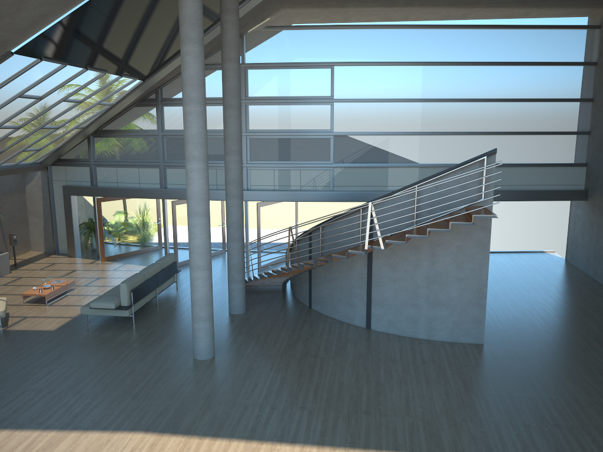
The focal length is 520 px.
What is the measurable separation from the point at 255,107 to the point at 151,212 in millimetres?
5346

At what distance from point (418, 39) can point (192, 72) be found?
26.2ft

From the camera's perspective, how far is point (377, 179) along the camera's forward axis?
48.2ft

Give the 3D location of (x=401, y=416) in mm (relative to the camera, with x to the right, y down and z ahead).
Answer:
(1404, 2680, 7346)

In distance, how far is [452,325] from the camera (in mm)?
9826

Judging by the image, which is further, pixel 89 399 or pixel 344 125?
pixel 344 125

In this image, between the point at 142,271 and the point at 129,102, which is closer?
the point at 142,271

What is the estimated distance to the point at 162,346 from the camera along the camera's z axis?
31.9 ft

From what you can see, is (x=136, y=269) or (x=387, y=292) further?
(x=136, y=269)

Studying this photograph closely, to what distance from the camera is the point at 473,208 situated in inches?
352

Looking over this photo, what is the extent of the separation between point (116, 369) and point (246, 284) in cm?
445

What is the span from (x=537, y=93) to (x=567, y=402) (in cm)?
955

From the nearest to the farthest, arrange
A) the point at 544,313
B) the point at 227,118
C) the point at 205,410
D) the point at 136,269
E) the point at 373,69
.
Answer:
the point at 205,410 < the point at 227,118 < the point at 544,313 < the point at 373,69 < the point at 136,269

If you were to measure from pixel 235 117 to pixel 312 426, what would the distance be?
6.29 meters

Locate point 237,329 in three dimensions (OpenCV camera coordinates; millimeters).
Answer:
(-1305, 2091, 10568)

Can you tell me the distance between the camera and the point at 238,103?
1069cm

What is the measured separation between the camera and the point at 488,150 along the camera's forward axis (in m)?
14.7

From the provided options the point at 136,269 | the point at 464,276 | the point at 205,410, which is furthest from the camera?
the point at 136,269

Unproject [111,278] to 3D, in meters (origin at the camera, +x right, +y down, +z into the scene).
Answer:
(-5.18, 1.43, 14.19)

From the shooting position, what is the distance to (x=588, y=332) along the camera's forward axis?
34.0 ft

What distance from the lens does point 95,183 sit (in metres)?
16.1

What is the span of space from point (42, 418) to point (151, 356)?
2.24m

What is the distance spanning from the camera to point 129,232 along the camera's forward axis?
16.6m
